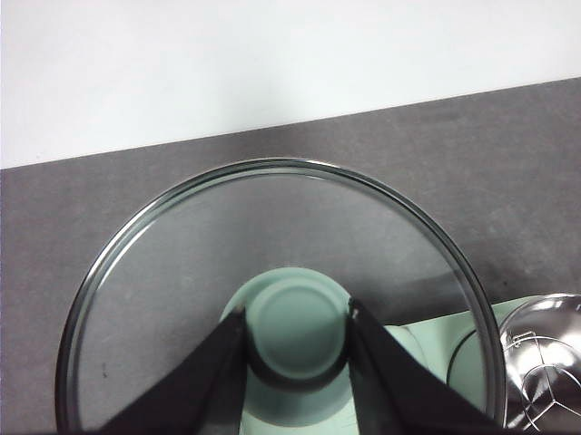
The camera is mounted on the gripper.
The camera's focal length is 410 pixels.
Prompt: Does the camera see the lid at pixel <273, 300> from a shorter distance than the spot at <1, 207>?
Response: Yep

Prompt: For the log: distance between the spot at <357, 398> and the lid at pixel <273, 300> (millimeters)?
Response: The lid at pixel <273, 300> lies at a distance from the spot at <357, 398> of about 33 mm.

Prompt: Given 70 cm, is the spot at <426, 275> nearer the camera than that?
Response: Yep

